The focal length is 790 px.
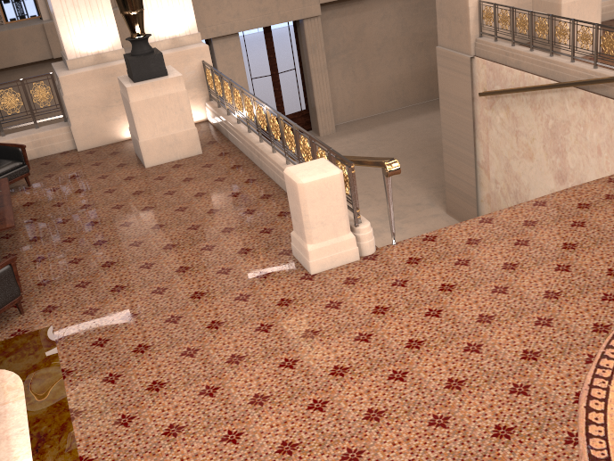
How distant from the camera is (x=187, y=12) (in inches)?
419

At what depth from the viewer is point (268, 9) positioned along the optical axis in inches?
690

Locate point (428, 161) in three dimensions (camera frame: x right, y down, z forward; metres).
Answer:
(2.56, -1.44, 16.60)

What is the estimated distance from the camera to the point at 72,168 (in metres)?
9.88

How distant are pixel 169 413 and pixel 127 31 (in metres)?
13.0

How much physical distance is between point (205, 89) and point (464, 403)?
23.5 feet

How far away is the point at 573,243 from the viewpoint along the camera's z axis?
20.6 feet

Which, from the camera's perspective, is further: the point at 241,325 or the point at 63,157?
the point at 63,157

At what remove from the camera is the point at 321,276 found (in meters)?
6.40

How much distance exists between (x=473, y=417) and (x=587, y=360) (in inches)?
35.7

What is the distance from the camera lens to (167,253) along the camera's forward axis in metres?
7.23

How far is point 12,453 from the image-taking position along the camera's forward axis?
490cm

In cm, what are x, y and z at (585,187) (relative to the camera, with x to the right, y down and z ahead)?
(258, -40, 721)

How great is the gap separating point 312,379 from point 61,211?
14.8 feet

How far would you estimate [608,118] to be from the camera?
9.50m

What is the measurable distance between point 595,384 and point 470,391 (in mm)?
755

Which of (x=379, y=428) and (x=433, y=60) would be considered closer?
(x=379, y=428)

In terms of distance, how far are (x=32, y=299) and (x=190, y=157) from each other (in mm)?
3305

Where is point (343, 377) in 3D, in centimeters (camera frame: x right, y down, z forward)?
(24, 97, 510)

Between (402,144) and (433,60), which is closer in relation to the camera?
(402,144)

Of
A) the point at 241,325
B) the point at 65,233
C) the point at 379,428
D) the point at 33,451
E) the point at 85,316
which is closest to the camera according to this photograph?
the point at 379,428

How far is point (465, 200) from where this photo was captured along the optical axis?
13.3m

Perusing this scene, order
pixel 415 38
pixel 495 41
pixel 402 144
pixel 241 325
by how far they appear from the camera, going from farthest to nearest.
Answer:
pixel 415 38 > pixel 402 144 > pixel 495 41 > pixel 241 325
